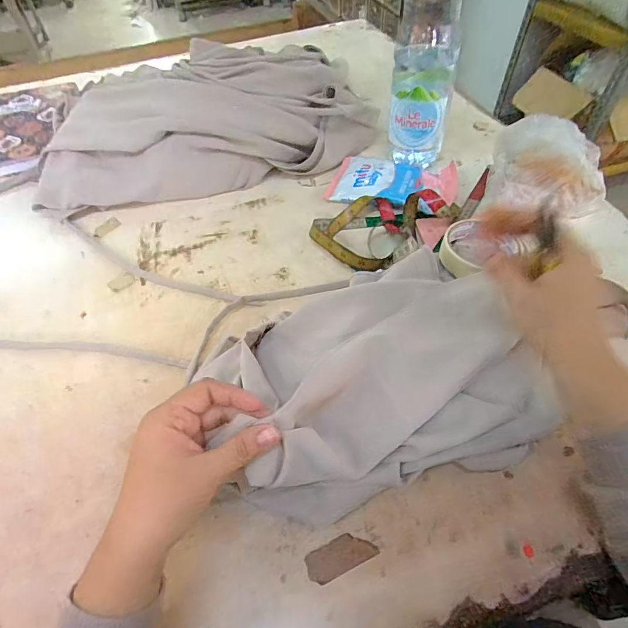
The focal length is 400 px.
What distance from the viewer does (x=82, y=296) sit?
0.506 m

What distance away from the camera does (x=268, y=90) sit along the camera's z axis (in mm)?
584

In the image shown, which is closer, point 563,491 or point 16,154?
point 563,491

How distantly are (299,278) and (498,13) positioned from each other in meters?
1.804

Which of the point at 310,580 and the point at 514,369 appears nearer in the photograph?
the point at 310,580

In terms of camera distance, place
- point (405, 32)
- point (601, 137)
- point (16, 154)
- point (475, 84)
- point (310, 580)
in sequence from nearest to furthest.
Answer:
point (310, 580)
point (405, 32)
point (16, 154)
point (601, 137)
point (475, 84)

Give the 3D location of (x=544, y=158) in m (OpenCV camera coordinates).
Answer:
(0.278, -0.188, 0.484)

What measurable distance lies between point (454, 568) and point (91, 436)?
34.2cm

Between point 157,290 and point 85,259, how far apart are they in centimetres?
12.9

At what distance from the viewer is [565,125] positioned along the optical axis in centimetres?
46.6

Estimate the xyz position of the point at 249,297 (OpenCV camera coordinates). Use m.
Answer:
(-0.075, -0.020, 0.471)

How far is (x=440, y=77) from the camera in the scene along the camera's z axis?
528 millimetres

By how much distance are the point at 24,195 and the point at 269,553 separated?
65.3 cm

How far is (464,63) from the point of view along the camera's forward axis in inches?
72.80

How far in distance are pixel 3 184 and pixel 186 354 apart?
0.498 m

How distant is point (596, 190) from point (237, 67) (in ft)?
1.659

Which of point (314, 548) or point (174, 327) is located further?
point (174, 327)

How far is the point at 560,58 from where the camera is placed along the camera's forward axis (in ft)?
4.800

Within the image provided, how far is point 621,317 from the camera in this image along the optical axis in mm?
425

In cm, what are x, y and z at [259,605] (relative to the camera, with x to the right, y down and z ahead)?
(-4.1, 22.1, 30.4)

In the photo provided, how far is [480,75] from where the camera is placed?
5.902 feet

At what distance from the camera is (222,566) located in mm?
317

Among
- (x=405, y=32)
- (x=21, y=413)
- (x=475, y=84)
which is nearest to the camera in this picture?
(x=21, y=413)
